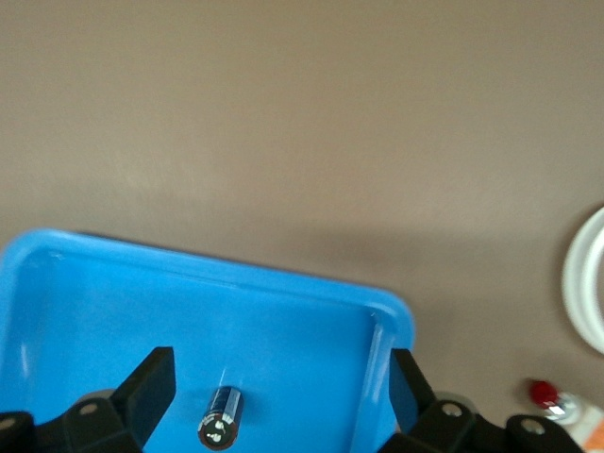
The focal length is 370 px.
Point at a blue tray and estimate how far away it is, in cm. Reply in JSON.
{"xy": [282, 311], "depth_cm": 32.4}
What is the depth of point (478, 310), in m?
0.339
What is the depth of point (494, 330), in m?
0.341
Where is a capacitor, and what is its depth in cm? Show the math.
Location: (220, 416)
Opposite edges: (207, 411), (239, 426)
Span in the image = √((239 − 207)² + (426 − 411)²) = 35 px
Actual span ≈ 2.8 cm
Depth = focal length × actual span ÷ span in the image = 370 × 2.8 ÷ 35 = 29.6 cm
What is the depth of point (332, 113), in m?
0.320
